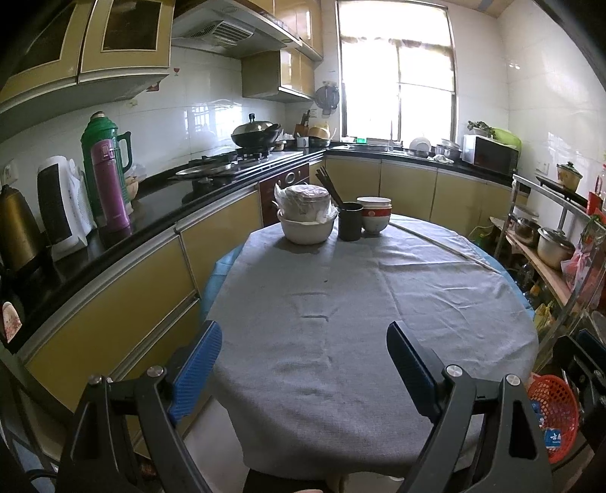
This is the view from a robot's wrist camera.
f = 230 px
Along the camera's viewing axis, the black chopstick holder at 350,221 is six hundred eighty-four millimetres out.
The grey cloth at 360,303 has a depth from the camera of four hundred sixty-nine millimetres.
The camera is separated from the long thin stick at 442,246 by six hundred sixty-nine millimetres.
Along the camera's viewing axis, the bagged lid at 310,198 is six hundred twenty-three millimetres out.
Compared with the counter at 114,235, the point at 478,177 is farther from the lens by eight hundred fifty-five millimetres.
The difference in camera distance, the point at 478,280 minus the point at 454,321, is one hundred five millimetres.
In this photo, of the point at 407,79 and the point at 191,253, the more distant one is the point at 407,79.
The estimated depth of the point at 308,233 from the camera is six hundred fifty-two millimetres.
